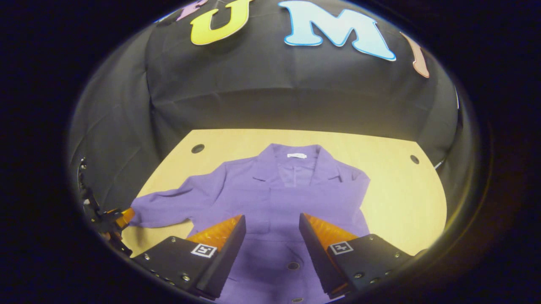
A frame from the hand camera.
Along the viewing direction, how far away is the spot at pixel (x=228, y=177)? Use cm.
About 34.1 centimeters from the camera.
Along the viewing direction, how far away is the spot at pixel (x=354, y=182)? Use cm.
About 27.4 centimeters from the camera.
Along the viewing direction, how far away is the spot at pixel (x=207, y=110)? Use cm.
About 52.3 centimeters from the camera.
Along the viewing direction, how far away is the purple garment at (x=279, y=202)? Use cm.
About 26.8 centimeters from the camera.
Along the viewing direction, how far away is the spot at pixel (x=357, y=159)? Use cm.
About 36.3 centimeters from the camera.
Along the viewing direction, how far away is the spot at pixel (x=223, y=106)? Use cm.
About 49.1 centimeters from the camera.
